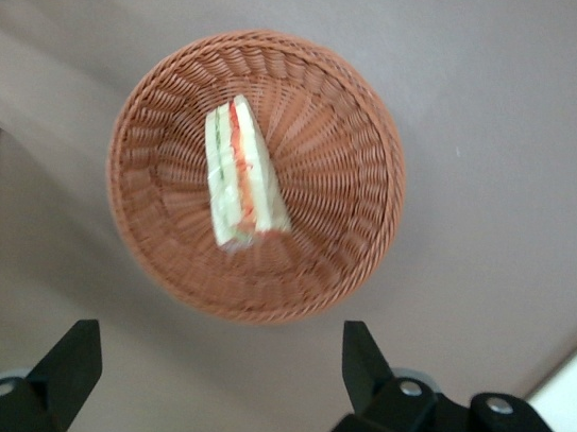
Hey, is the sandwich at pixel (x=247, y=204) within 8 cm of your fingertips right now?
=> Nope.
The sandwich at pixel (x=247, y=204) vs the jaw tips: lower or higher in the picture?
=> Higher.
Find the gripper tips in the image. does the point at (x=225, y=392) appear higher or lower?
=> Lower.
